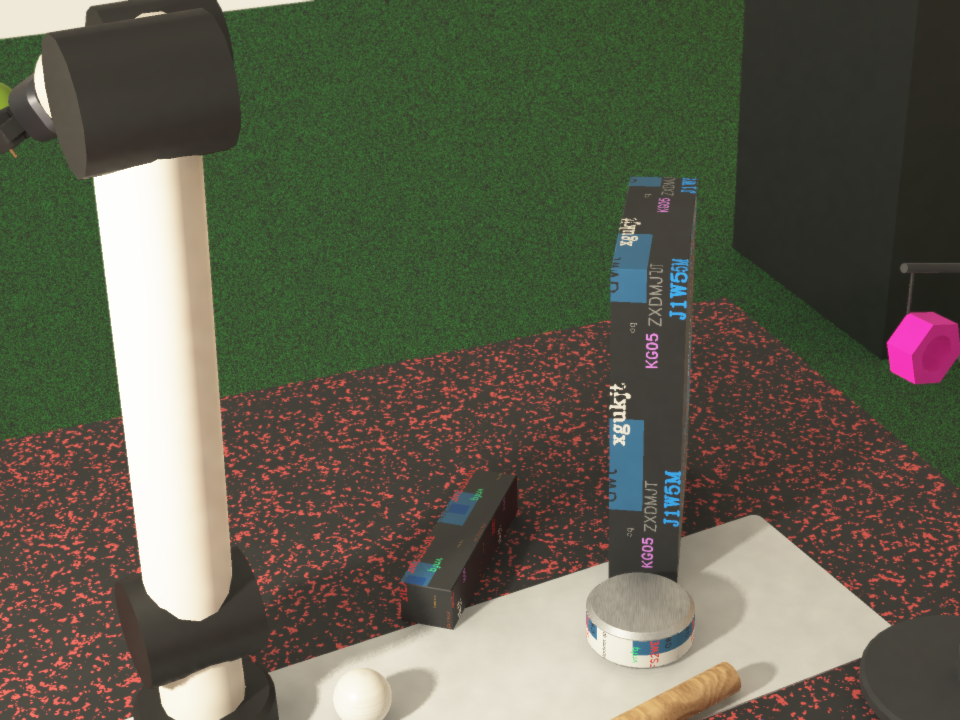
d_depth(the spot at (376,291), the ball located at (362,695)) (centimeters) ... 211.4
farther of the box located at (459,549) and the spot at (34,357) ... spot at (34,357)
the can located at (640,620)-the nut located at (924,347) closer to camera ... nut
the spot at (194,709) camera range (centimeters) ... 105.0
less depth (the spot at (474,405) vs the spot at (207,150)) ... spot at (207,150)
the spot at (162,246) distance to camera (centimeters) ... 83.3
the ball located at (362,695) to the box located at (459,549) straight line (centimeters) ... 18.7
